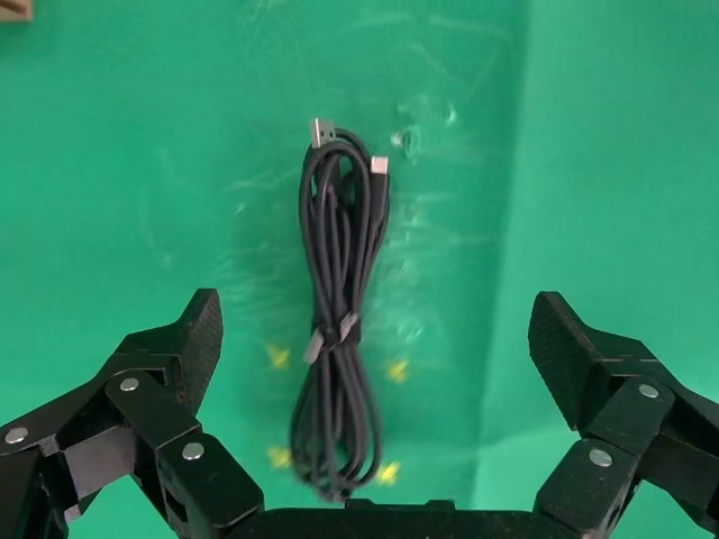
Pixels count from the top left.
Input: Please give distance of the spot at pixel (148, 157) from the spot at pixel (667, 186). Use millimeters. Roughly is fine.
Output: 254
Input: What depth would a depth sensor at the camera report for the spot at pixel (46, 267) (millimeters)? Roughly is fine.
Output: 258
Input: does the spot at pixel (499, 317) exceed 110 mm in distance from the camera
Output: yes
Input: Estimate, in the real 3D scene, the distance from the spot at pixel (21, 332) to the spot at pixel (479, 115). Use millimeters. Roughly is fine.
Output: 269
